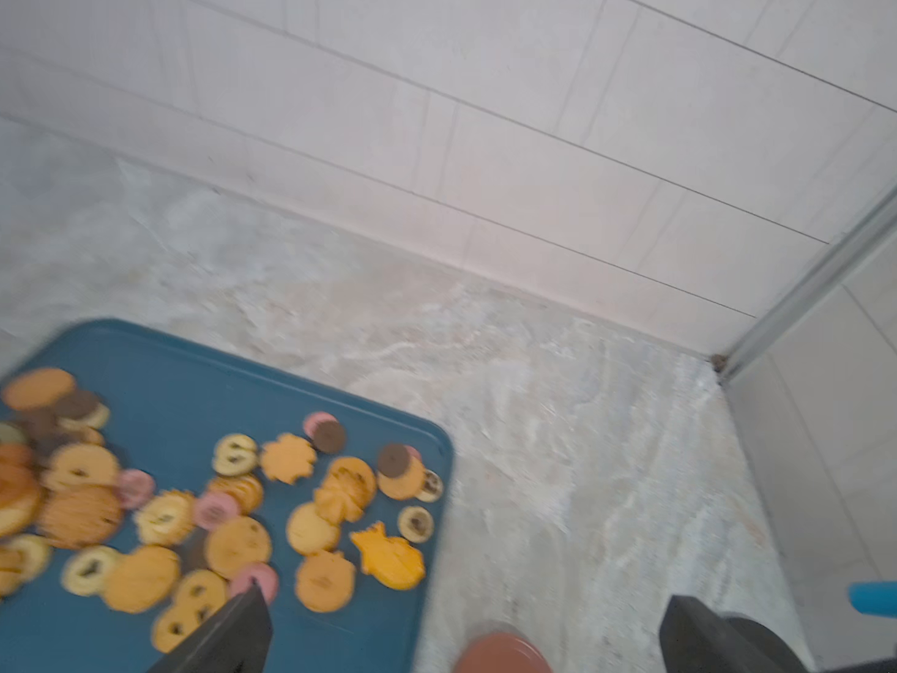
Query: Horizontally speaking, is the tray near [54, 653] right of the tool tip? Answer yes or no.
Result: no
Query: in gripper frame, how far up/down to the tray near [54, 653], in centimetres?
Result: Shift 17.4 centimetres down.
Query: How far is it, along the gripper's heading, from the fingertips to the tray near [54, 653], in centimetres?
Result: The tray near [54, 653]: 9.6 centimetres.
